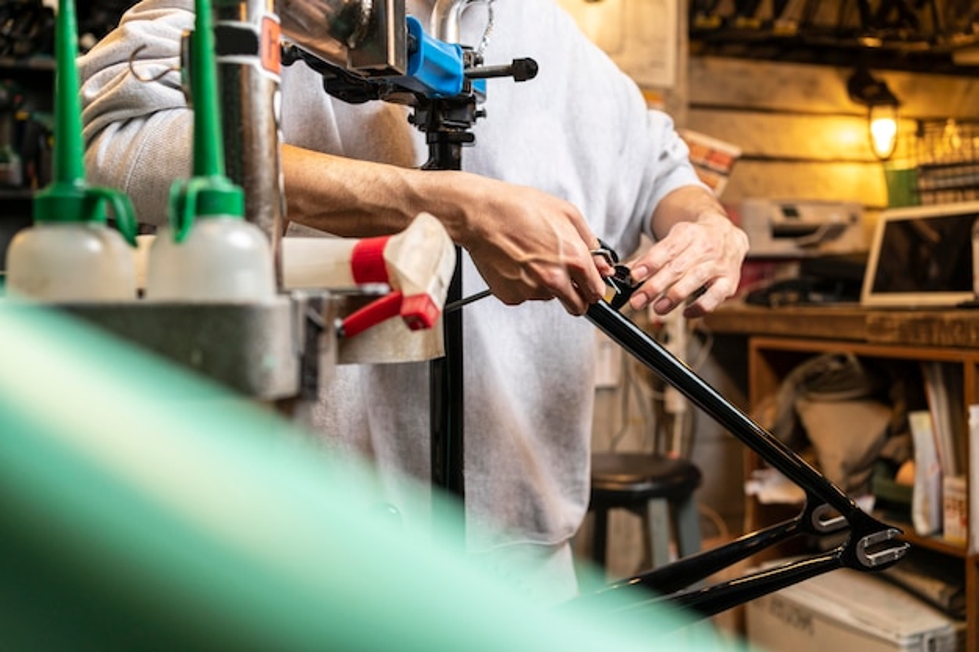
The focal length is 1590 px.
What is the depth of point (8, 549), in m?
1.011
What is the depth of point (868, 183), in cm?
366.4
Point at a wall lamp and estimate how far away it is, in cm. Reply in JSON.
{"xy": [876, 111], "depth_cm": 365.0}
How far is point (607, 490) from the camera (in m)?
2.318
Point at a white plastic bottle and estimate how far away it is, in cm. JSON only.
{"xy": [211, 263], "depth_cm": 98.2}
